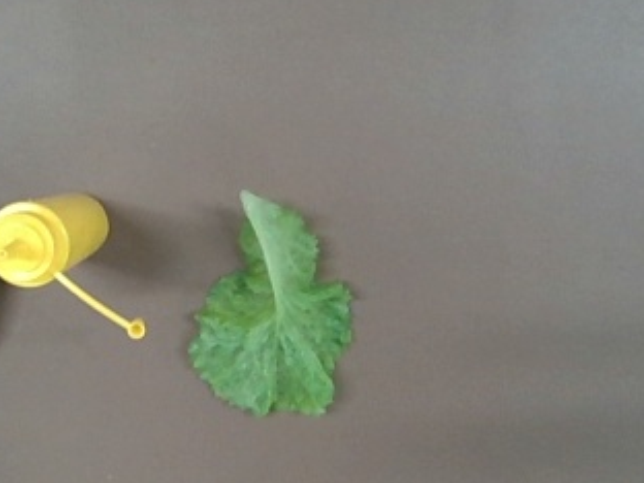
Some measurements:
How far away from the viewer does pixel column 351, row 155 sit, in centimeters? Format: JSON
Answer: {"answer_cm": 57.8}
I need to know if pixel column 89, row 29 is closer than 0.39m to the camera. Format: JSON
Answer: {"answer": false}
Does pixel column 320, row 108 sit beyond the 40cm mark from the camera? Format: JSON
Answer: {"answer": true}
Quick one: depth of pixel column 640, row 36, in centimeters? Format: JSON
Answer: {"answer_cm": 58.3}
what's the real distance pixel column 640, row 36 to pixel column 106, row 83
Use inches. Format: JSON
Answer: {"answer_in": 14.6}
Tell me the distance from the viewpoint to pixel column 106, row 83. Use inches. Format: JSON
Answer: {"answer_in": 22.0}
